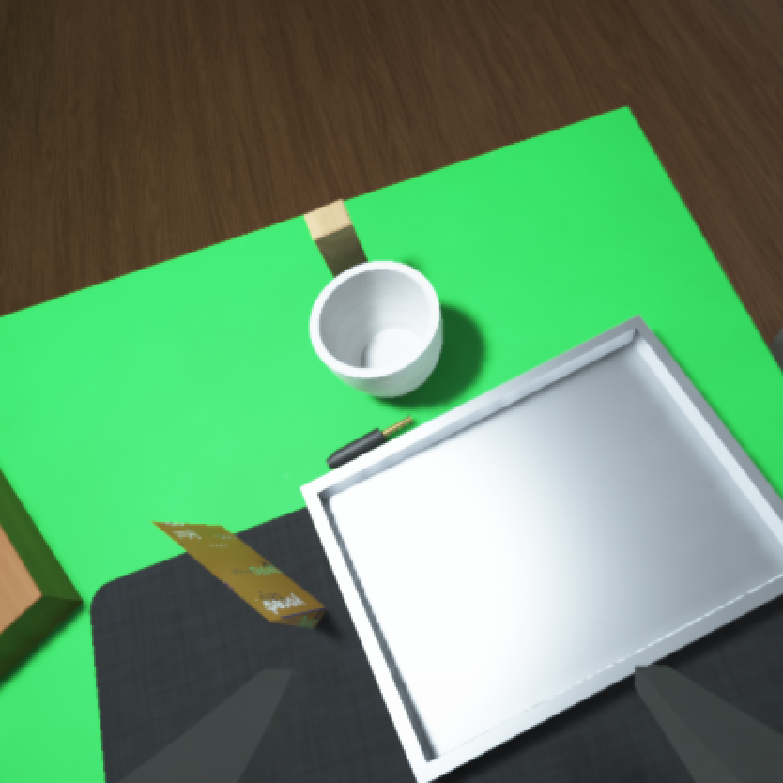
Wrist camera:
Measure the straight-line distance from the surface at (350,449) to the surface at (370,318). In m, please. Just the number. 0.08
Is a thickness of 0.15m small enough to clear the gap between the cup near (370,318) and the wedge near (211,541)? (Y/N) N
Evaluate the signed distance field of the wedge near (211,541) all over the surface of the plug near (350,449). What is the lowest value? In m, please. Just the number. 0.06
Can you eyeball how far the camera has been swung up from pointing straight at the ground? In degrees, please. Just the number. 27
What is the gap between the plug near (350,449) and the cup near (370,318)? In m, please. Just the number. 0.01
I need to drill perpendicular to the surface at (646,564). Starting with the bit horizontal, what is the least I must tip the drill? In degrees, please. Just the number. 90
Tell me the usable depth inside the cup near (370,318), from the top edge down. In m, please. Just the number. 0.04
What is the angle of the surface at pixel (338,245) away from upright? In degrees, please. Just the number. 0
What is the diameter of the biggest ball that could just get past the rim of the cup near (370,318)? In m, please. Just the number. 0.06
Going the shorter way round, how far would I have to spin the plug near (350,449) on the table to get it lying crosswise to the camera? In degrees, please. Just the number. 26
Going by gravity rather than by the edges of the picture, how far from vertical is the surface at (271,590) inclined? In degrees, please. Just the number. 12
